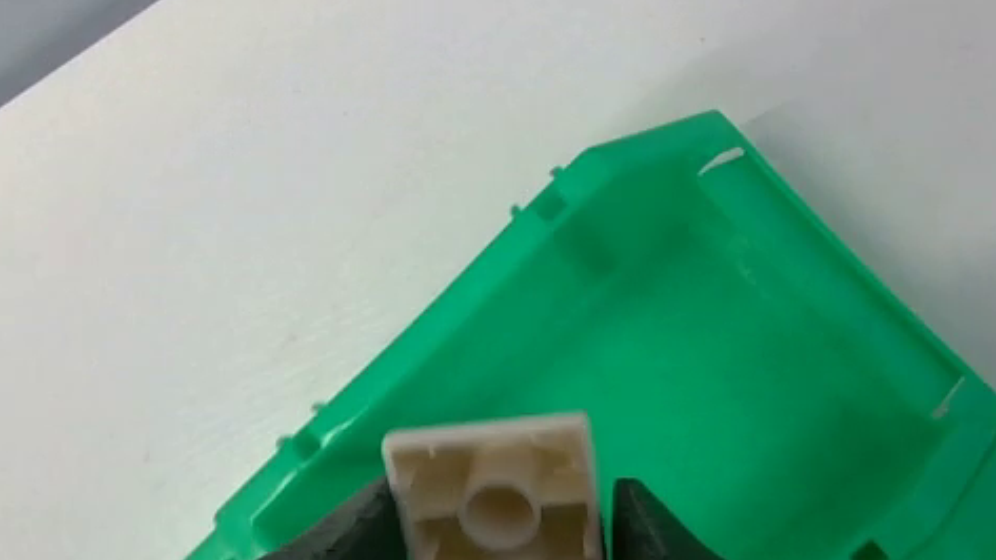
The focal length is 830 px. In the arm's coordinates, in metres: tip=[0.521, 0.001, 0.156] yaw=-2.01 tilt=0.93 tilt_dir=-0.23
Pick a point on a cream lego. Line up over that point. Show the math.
Cream lego: at (500, 548)
Where the gripper would land: (507, 498)
Error right in the picture ≈ 0.002 m
Error up in the picture ≈ -0.007 m
Picture right, in the arm's axes = (cos(yaw), sin(yaw)) = (cos(-2.01), sin(-2.01)) = (-0.425, -0.905)
Picture up, in the arm's axes = (-sin(yaw), cos(yaw)) = (0.905, -0.425)
Move = error right × picture right + error up × picture up = 0.002 × (-0.425, -0.905) + (-0.007) × (0.905, -0.425) = (-0.007, 0.001) m
Goal = tip + move = (0.521, 0.001) + (-0.007, 0.001) = (0.514, 0.002) m
Distance to move = √((-0.007)² + 0.001²) = 0.007 m
Already lined up (within 0.02 m)? 0.007 < 0.02, so yes
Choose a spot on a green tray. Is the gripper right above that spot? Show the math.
Green tray: at (771, 380)
Where the gripper would land: (507, 498)
Error right in the picture ≈ 0.045 m
Error up in the picture ≈ 0.028 m
Picture right, in the arm's axes = (cos(yaw), sin(yaw)) = (cos(-2.01), sin(-2.01)) = (-0.425, -0.905)
Picture up, in the arm's axes = (-sin(yaw), cos(yaw)) = (0.905, -0.425)
Move = error right × picture right + error up × picture up = 0.045 × (-0.425, -0.905) + 0.028 × (0.905, -0.425) = (0.006, -0.053) m
Goal = tip + move = (0.521, 0.001) + (0.006, -0.053) = (0.527, -0.052) m
Distance to move = √(0.006² + (-0.053)²) = 0.053 m
Lined up (within 0.02 m)? 0.053 ≥ 0.02, so no
